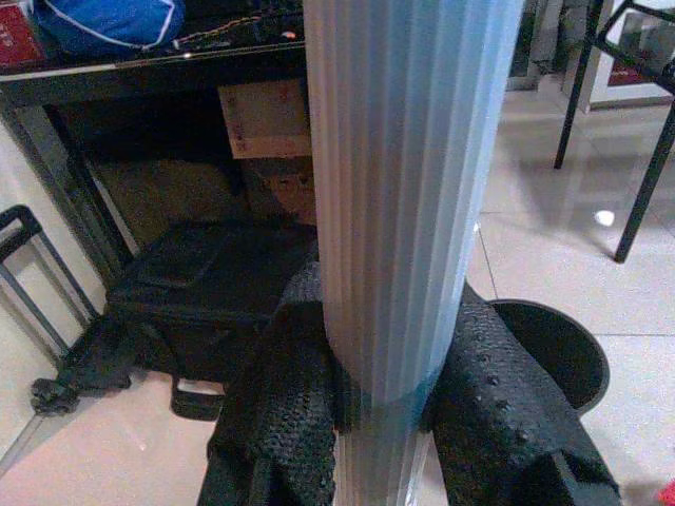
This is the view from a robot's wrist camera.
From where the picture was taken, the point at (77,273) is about 118.2 cm away.
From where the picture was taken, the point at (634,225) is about 113.4 cm away.
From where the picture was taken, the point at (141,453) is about 93.9 cm away.
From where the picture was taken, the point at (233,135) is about 104.8 cm away.
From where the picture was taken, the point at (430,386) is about 6.7 cm away.
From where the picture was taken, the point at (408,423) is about 7.3 cm away.
